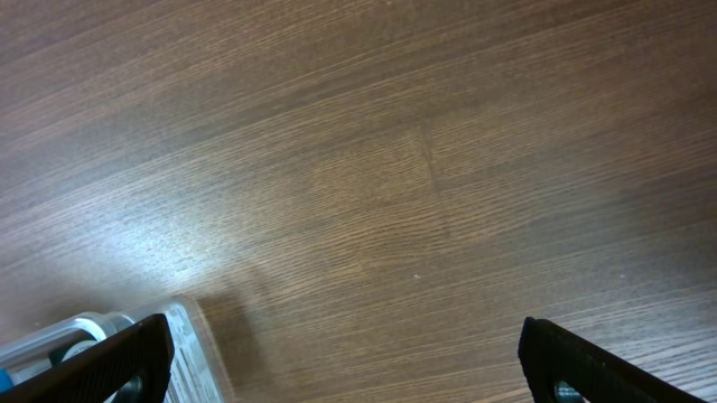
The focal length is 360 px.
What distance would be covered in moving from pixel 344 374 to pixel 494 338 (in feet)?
0.41

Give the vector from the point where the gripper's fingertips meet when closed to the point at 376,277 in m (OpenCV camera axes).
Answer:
(0.018, 0.028, 0.202)

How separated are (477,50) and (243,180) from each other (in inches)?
8.74

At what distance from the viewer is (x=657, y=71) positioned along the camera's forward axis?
0.28 meters

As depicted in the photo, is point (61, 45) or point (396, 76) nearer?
point (396, 76)

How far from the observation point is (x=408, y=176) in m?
0.30

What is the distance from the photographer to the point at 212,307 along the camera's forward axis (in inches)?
12.23

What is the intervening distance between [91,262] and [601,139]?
1.456 ft

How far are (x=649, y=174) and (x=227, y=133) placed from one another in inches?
13.40

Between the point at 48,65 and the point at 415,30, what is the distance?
33.7 centimetres

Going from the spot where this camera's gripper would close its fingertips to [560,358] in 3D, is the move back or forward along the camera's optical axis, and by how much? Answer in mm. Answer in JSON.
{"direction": "back", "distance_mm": 17}

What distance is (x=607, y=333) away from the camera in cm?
27.6

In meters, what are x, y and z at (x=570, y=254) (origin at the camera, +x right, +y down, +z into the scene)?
(0.168, 0.042, 0.281)

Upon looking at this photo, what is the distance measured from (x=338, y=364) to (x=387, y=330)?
49mm

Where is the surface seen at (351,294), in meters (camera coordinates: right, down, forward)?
(-0.003, 0.078, 0.298)

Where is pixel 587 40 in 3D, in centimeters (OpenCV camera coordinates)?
(18.4, -12.6, 28.5)

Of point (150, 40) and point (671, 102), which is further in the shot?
point (150, 40)

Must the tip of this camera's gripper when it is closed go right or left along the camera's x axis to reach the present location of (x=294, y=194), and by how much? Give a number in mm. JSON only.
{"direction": "left", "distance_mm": 51}

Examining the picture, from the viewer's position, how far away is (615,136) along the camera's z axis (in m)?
0.28

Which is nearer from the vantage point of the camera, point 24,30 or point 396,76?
point 396,76

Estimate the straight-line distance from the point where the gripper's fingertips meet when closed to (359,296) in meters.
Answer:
0.21

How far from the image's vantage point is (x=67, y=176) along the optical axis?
330mm

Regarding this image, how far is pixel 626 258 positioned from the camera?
0.28 metres

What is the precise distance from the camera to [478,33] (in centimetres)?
29.4

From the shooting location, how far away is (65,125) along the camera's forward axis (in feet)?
1.09
